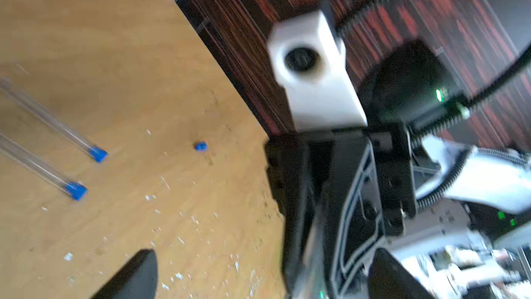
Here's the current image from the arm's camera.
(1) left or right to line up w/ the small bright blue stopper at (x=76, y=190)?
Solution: left
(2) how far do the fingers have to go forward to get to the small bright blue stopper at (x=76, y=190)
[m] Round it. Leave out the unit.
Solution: 0.18
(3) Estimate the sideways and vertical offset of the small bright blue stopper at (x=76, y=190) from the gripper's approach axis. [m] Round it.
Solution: left: 0.22 / down: 0.14
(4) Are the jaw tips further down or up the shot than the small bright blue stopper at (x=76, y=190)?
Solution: down
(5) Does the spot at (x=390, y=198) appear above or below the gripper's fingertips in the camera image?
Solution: above
